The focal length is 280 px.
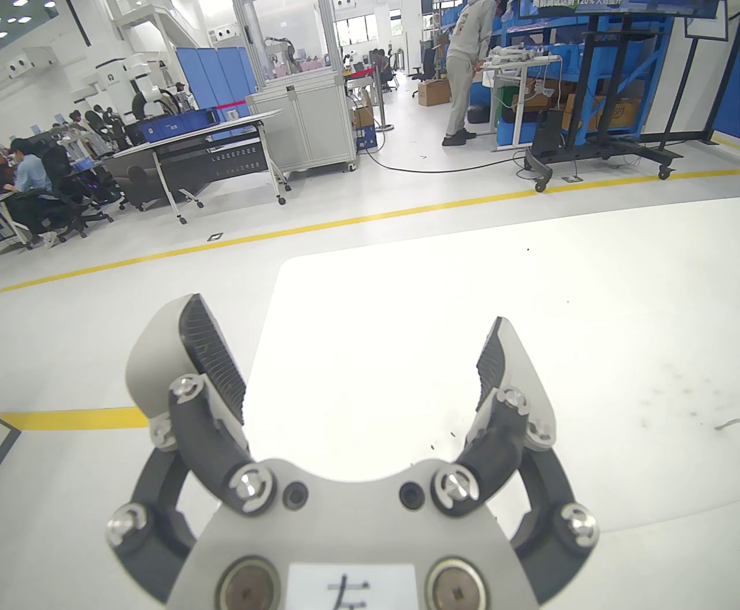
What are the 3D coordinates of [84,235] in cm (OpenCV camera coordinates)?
(-307.6, -77.6, 289.3)

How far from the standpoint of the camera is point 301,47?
8.341ft

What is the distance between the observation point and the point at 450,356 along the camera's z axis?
318mm

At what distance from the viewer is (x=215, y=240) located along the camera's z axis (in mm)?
2194

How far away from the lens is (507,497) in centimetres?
21.8

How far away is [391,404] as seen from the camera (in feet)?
0.956

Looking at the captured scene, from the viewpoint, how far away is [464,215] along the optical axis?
192.1 centimetres

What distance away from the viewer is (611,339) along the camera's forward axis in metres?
0.297

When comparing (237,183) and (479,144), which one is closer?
(479,144)

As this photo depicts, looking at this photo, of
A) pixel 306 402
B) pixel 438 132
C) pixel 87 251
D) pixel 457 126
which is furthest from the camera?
pixel 438 132

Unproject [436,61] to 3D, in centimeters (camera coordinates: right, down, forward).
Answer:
(148.3, -471.4, 508.4)

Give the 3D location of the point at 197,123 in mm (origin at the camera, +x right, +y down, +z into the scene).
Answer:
(-1314, -1473, 2148)

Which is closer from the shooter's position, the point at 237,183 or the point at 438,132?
the point at 237,183

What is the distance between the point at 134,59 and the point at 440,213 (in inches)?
129.86

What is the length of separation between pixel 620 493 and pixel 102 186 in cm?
527.2

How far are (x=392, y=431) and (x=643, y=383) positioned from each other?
0.839 ft

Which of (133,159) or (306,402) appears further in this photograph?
(133,159)

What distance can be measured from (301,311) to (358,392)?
16.2 cm

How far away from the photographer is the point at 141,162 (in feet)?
9.045

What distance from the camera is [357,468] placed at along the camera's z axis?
0.835ft

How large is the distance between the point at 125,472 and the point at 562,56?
13.034 feet

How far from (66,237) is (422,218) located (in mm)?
4134

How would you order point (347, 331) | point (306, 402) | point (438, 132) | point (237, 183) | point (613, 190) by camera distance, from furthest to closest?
1. point (438, 132)
2. point (237, 183)
3. point (613, 190)
4. point (347, 331)
5. point (306, 402)
